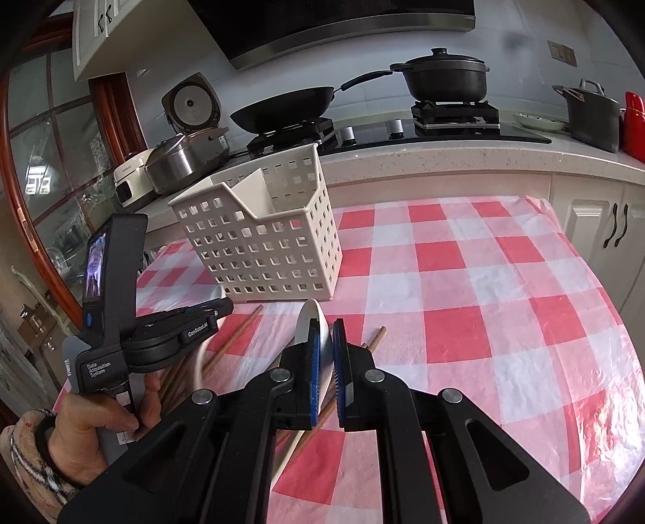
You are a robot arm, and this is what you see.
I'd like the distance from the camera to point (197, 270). approximately 16.0 inches
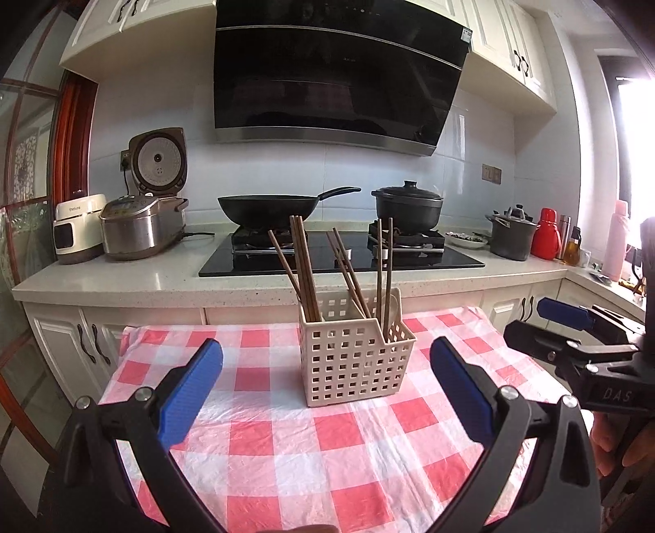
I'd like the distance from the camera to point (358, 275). approximately 22.3 inches
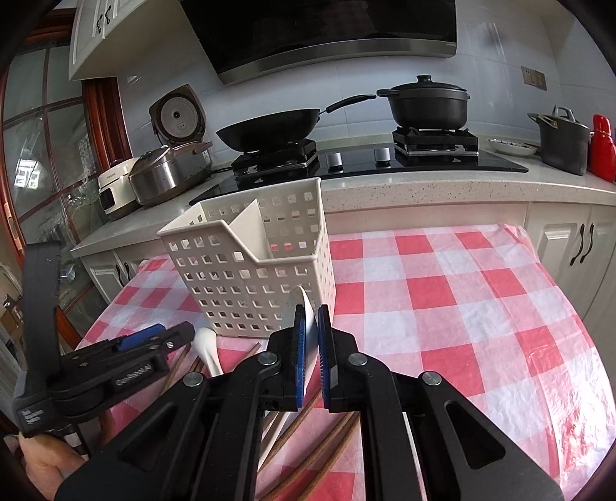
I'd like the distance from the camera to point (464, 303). approximately 9.1 inches
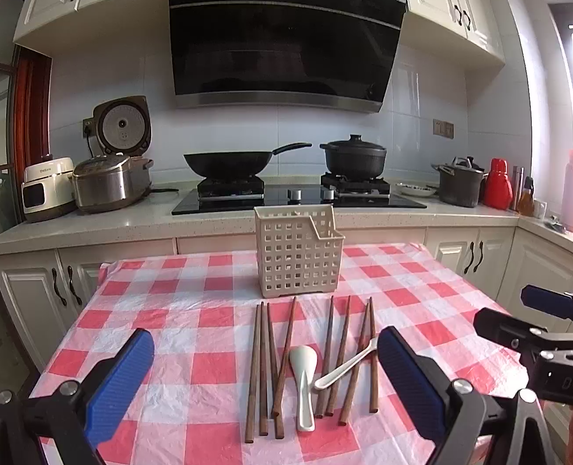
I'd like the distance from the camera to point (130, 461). approximately 6.1 inches
